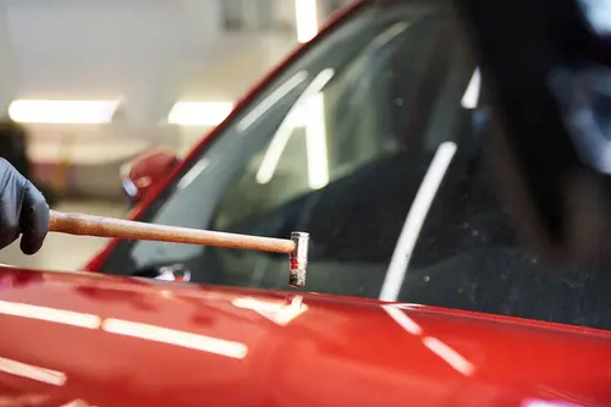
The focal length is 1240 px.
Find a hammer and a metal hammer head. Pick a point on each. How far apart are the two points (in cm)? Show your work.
Hammer: pixel (186, 237), depth ≈ 114.9 cm
Metal hammer head: pixel (298, 259), depth ≈ 124.7 cm
Gap in the image plane ≈ 11.1 cm
Depth gap = 124.7 − 114.9 = 9.8 cm
Straight-line distance = √(gap in the image plane² + depth gap²) = √(11.1² + 9.8²) = 14.8 cm
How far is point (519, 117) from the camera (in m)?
1.310
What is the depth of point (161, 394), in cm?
89.3
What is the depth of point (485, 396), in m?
0.880
